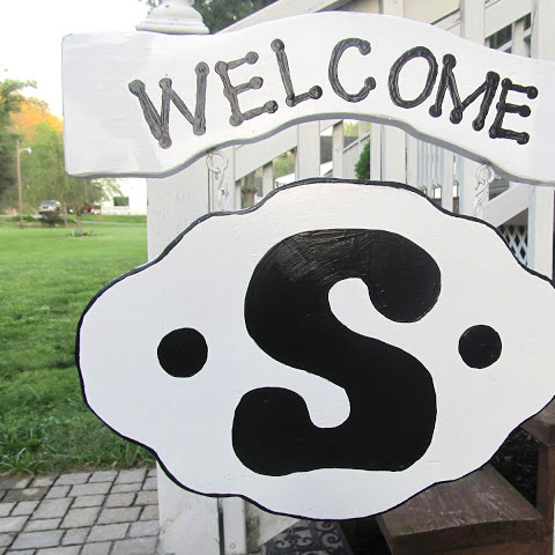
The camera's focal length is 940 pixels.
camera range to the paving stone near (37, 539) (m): 2.92
